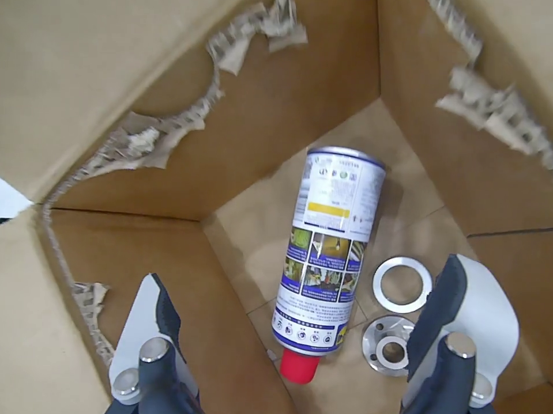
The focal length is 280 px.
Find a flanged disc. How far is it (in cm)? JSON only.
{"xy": [375, 344], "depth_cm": 25.9}
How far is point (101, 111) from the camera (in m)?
0.13
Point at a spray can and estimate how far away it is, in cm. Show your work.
Pixel: (326, 253)
Edges: (296, 383), (349, 149)
Size in the image = √((349 − 296)² + (383 − 149)²) = 240 px
Actual size ≈ 19.8 cm
Depth = focal length × actual size / size in the image = 280 × 19.8 / 240 = 23.1 cm
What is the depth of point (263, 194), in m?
0.29
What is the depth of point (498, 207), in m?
0.15
